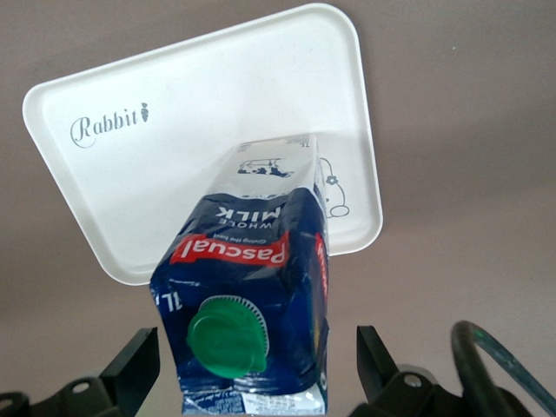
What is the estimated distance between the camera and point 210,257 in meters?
0.13

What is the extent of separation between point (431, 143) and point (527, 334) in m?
0.26

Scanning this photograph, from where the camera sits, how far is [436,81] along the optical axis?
270mm

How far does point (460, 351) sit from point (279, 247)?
7.0cm

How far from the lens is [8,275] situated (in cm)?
39.3

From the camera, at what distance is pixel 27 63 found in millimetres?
290

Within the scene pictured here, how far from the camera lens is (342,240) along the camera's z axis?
0.33m

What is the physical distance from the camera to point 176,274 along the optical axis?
0.405 feet

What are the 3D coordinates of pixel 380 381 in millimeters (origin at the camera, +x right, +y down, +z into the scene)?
(34, 59, 115)

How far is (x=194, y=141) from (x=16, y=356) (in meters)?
0.41

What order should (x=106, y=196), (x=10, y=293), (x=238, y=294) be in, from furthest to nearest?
(x=10, y=293)
(x=106, y=196)
(x=238, y=294)

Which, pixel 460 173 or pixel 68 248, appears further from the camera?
pixel 68 248

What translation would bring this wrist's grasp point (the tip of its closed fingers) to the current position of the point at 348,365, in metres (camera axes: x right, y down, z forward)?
(0.096, 0.133, 0.250)

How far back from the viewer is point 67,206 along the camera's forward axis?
344 mm

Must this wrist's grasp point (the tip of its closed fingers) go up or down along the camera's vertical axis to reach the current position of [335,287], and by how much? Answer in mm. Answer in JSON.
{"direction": "down", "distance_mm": 24}

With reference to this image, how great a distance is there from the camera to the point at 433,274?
1.141 ft

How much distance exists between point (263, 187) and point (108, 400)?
125 mm

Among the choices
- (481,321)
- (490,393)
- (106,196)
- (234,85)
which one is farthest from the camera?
(481,321)

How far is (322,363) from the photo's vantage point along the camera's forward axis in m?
0.14

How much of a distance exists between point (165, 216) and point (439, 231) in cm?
27.0

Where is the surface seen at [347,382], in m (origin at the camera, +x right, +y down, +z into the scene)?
(0.086, 0.221, 0.428)

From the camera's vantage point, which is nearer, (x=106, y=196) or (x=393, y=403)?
(x=393, y=403)

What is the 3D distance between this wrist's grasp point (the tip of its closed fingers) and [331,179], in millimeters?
175

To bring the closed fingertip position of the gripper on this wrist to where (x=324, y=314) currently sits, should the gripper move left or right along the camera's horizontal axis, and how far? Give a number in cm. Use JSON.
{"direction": "right", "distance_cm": 3.0}

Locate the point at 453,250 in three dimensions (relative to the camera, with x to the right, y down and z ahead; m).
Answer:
(0.173, 0.041, 0.334)

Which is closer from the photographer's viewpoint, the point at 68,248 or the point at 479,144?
the point at 479,144

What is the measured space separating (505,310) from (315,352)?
0.33 metres
